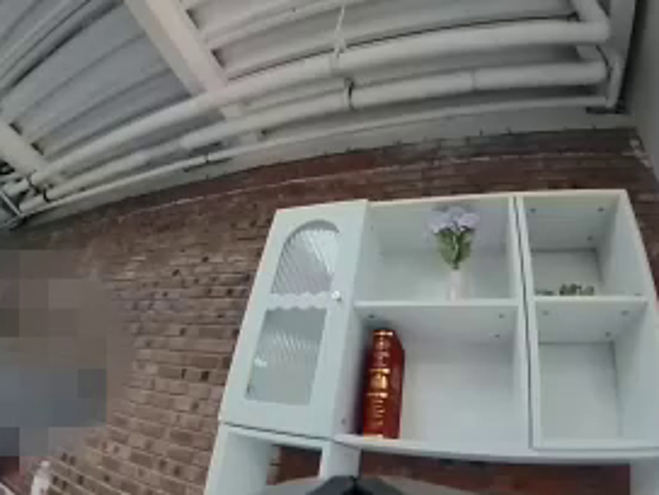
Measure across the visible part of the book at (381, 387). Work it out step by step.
Physical size ≈ 25.6 cm
Endpoints: (379, 435), (384, 328)
Size in the image = √((384 − 379)² + (435 − 328)²) = 107 px
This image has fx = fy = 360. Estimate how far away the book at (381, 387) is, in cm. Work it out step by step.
Depth = focal length × physical size / size in the image = 360 × 25.6 / 107 = 86.1 cm
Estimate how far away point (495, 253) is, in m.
1.043
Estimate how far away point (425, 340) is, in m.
1.006
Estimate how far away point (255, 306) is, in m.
0.958
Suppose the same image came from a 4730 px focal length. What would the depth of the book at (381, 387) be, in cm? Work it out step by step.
Depth = focal length × physical size / size in the image = 4730 × 25.6 / 107 = 1131.7 cm
